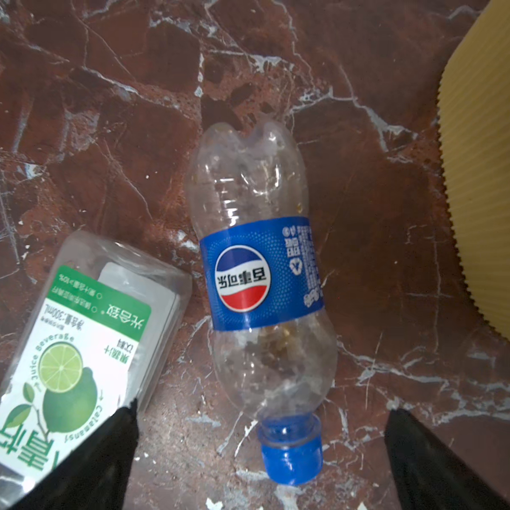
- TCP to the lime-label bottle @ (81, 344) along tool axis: 48 mm
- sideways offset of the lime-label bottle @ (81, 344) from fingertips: 85 mm to the left
